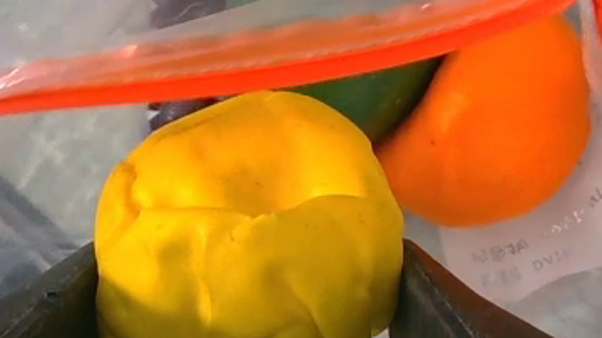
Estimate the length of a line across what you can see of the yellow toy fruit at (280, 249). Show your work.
True size ~ 5.6 cm
Edge pixels: (96, 249), (402, 249)
Size in the image = 402 - 96 = 306 px
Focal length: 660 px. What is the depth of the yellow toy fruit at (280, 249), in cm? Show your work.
Depth = focal length * true size / size in the image = 660 * 5.6 / 306 = 12.1 cm
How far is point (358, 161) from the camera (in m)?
0.123
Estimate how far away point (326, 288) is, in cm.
11.4
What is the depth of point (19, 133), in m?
0.488
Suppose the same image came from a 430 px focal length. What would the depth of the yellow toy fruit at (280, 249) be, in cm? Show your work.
Depth = focal length * true size / size in the image = 430 * 5.6 / 306 = 7.9 cm
